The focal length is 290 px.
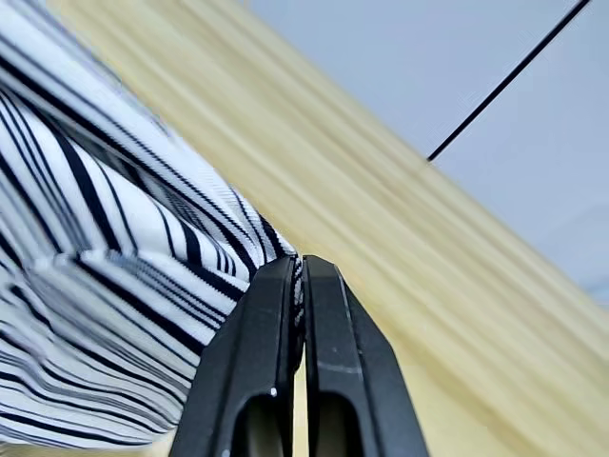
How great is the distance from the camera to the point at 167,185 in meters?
0.086

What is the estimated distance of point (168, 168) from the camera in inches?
3.35

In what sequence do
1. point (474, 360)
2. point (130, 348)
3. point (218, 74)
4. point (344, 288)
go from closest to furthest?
point (344, 288)
point (130, 348)
point (474, 360)
point (218, 74)

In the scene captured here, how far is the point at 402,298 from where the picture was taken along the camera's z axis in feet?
1.114

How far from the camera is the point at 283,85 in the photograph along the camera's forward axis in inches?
22.40

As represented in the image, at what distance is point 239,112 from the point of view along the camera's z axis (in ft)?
1.380

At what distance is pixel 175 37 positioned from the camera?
46.5 cm

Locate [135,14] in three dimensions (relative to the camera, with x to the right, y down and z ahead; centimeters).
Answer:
(-26.4, -36.0, 44.7)

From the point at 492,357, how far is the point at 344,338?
0.388 m

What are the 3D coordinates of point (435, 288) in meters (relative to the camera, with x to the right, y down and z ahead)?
(0.176, 0.059, 0.389)

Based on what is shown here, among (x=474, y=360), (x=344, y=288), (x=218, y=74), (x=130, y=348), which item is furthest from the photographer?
(x=218, y=74)

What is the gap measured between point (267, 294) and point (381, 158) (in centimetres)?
57.8

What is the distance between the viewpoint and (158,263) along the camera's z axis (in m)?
0.089

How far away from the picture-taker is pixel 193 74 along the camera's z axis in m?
0.423

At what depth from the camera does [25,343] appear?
96 millimetres

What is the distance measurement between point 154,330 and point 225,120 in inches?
14.11

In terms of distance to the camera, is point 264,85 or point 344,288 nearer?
point 344,288

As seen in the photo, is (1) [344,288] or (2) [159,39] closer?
(1) [344,288]

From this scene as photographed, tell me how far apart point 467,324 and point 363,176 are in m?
0.274

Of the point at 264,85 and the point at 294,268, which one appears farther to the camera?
the point at 264,85

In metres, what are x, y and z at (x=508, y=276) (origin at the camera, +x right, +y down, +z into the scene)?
(0.384, 0.059, 0.544)

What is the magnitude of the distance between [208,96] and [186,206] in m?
0.386

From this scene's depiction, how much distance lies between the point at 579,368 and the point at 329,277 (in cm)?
61.5
